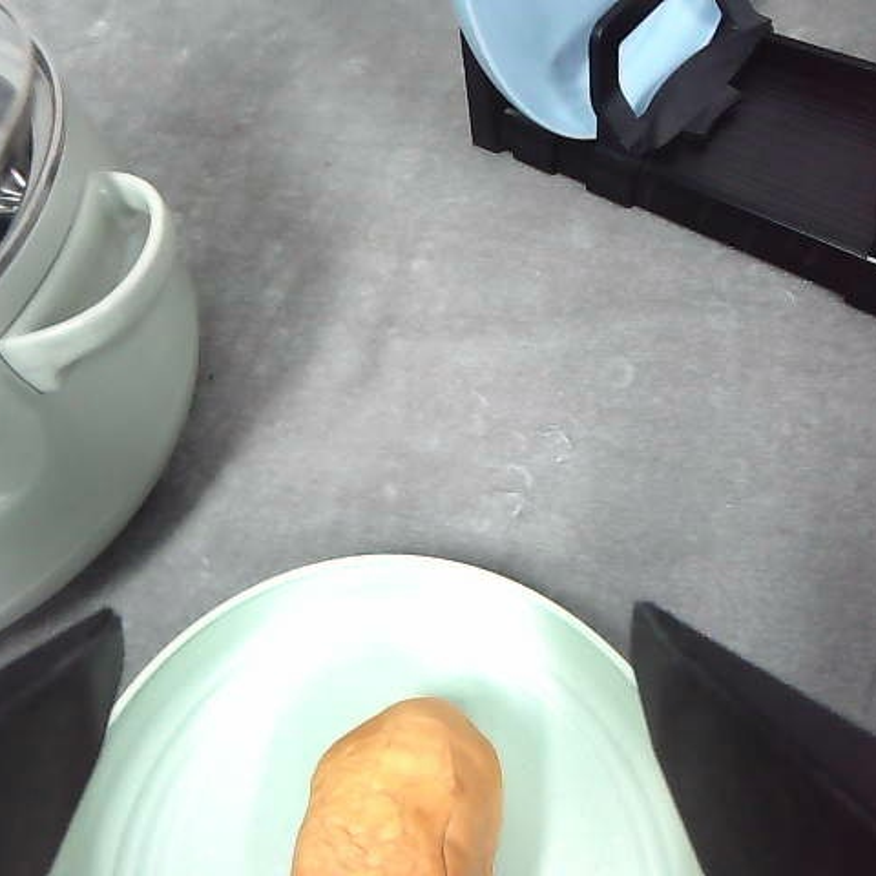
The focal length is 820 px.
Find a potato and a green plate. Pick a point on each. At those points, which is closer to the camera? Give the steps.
Potato: at (398, 800), depth ≈ 21.3 cm
Green plate: at (225, 732), depth ≈ 28.4 cm
Comparison: 21.3 < 28.4
Closer to the camera: potato
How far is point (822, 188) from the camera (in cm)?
35.9
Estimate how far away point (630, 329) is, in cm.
34.7
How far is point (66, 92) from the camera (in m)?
0.28
